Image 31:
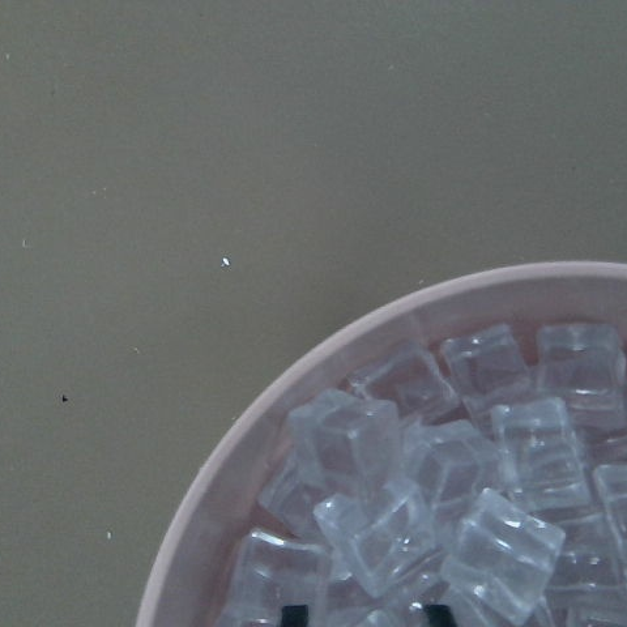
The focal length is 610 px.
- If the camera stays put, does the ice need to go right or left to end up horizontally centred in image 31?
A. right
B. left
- B
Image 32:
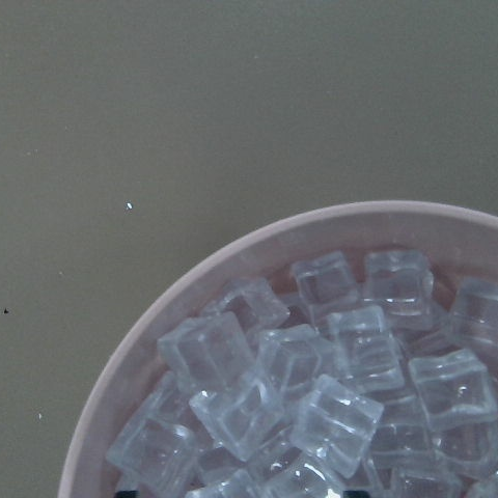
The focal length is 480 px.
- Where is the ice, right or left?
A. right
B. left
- A
